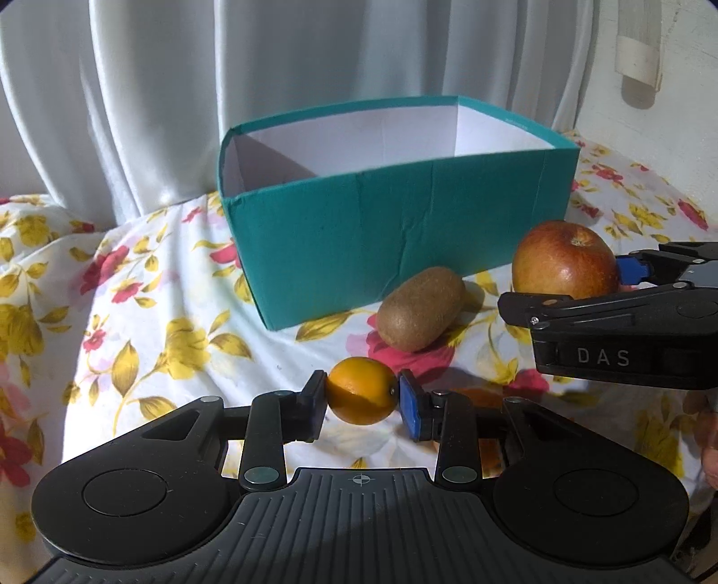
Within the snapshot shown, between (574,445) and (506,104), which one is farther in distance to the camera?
(506,104)

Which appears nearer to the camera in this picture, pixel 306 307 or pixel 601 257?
pixel 601 257

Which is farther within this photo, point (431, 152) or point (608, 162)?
point (608, 162)

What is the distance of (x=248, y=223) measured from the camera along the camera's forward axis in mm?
177

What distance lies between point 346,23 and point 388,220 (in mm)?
350

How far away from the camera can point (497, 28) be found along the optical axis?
381 mm

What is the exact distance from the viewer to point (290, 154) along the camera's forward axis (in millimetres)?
348

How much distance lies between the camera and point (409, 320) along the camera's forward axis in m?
0.202

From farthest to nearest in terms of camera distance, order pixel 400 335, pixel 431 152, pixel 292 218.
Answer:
pixel 431 152 → pixel 400 335 → pixel 292 218

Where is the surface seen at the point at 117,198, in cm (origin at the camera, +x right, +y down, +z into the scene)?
(-35.8, -14.5, 38.8)

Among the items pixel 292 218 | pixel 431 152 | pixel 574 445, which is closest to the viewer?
pixel 574 445

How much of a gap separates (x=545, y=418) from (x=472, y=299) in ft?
0.578

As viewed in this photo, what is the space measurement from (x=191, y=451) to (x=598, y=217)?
45.0 cm

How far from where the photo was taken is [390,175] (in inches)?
7.25

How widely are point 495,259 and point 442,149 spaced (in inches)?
8.26

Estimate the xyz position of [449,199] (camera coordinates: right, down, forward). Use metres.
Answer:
(0.059, -0.063, 0.209)

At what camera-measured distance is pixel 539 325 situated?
132 millimetres

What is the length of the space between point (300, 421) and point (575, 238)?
0.158 m

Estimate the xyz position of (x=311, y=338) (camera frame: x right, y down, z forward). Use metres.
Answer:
(-0.034, 0.030, 0.233)

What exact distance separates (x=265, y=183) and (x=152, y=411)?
27.1 cm

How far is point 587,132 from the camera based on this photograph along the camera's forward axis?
1.848ft

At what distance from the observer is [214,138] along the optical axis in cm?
38.3

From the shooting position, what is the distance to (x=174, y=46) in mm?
272
